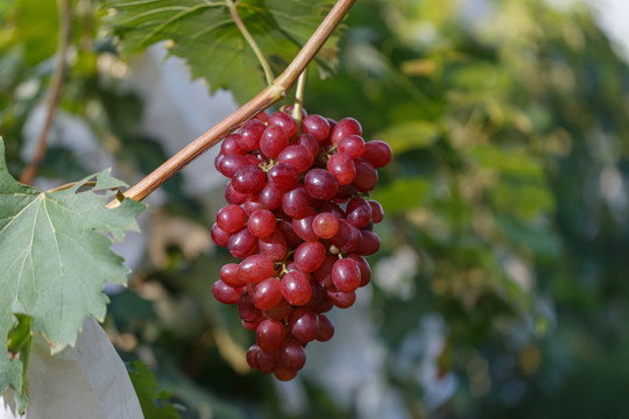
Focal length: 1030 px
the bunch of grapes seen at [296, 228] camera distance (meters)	0.685
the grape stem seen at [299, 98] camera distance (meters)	0.719
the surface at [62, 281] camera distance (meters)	0.667
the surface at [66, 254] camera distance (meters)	0.674
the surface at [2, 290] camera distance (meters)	0.664
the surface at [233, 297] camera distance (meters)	0.734
